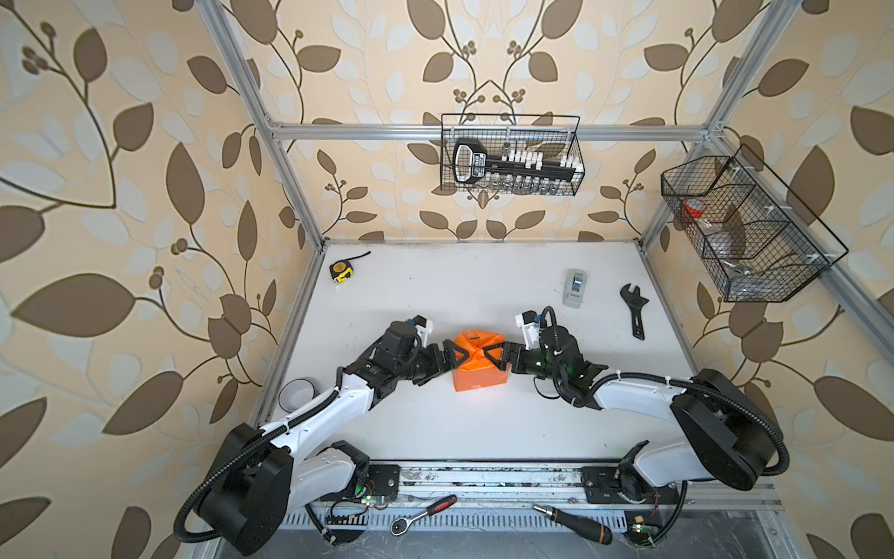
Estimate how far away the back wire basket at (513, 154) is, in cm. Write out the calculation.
Edges: (512, 193), (514, 114)
True span ~ 21.7 cm
Span in pixels = sqrt((514 - 512)**2 + (193 - 114)**2) = 79 px
Focal length ~ 340 px
Depth = focal length * true span / span in pixels = 340 * 21.7 / 79 = 93.4 cm
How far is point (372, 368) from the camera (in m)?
0.627
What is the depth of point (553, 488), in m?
0.761
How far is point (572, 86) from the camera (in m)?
0.860
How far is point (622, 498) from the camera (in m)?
0.732
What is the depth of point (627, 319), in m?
1.037
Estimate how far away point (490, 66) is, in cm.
82.3
